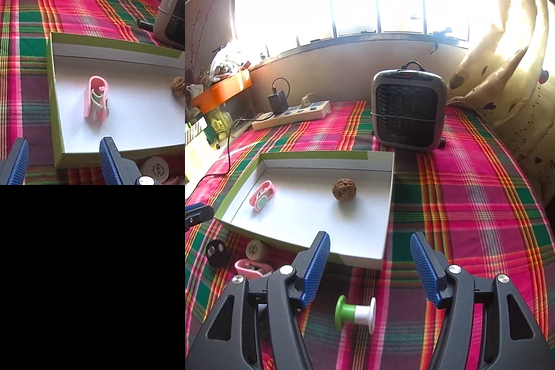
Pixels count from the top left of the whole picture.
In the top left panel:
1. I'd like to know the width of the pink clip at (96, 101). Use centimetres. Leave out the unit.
2.4
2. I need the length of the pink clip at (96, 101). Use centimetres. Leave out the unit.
5.0
